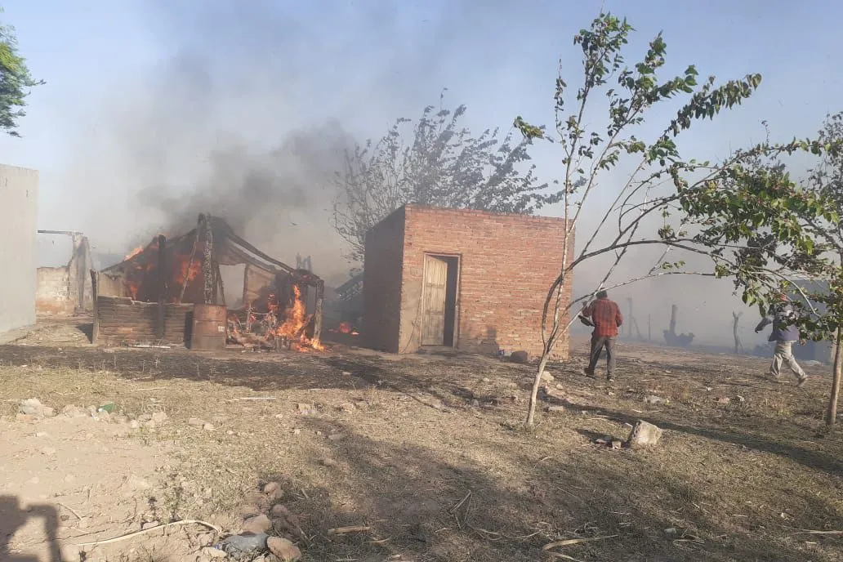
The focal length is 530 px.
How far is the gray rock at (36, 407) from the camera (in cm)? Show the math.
Opposite edges: (19, 405), (54, 413)
Actual span ≈ 37.7 cm
Apparent span = sqrt((54 - 19)^2 + (413 - 405)^2) = 36 px
Distance = focal length * actual span / apparent span = 530 * 37.7 / 36 = 555.0 cm
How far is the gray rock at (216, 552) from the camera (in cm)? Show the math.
Opposite edges: (202, 551), (227, 554)
Actual span ≈ 15.2 cm
Apparent span = sqrt((227 - 202)^2 + (554 - 551)^2) = 25 px
Distance = focal length * actual span / apparent span = 530 * 15.2 / 25 = 322.2 cm
